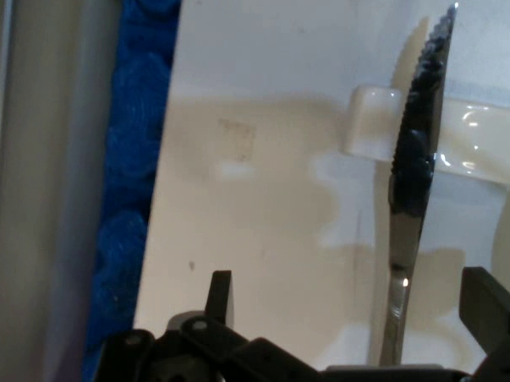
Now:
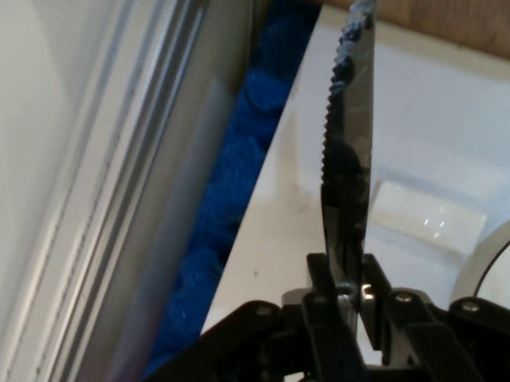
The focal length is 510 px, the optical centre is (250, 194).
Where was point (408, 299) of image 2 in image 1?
on the gripper
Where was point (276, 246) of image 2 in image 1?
[216, 221]
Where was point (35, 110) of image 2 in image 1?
out of view
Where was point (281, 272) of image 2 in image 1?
[230, 258]
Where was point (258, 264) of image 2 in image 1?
[194, 252]
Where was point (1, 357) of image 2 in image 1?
out of view
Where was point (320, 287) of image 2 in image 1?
on the gripper
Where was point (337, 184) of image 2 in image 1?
moved
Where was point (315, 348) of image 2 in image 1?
on the gripper
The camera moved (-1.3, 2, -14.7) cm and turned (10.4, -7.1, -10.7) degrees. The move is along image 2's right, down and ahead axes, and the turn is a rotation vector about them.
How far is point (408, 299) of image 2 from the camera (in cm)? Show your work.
In image 1: it moves with the camera, so can't triangulate
Depth ≈ 13.8 cm
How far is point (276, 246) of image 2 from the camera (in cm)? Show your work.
In image 1: (216, 221)
Lens distortion: small
Corrected for the turn = (216, 221) rotated by (-10.4, 7.1, 10.7) degrees = (266, 314)
Parallax in y = 314 - 246 = 68 px
Pixels from centre = 314 - 194 = 120 px
Depth = (focal length · move down - pixels from centre · move ahead) / parallax = (510 · 2 - 120 · (-14.7)) / 68 = (1020 - (-1764)) / 68 = 2784 / 68 = 40.9 cm
